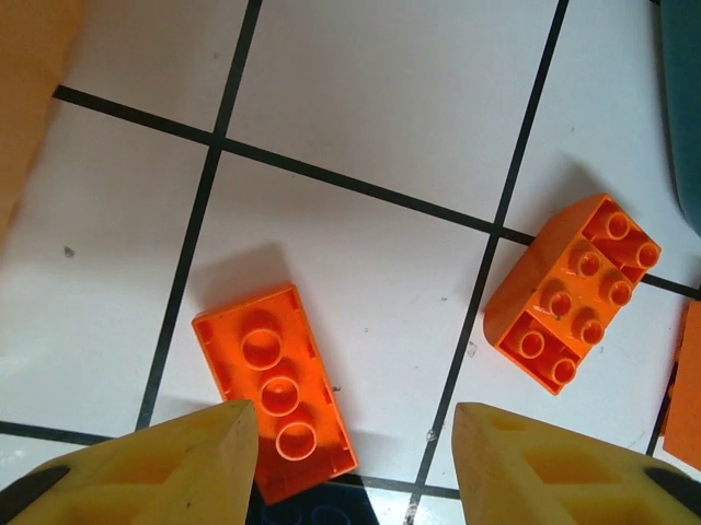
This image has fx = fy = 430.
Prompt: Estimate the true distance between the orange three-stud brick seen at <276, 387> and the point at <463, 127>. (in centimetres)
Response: My estimate is 10.6 centimetres.

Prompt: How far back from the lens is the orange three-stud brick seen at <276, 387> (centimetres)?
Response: 13.3 centimetres or so.

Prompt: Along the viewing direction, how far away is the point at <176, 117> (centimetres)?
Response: That's 12.9 centimetres.

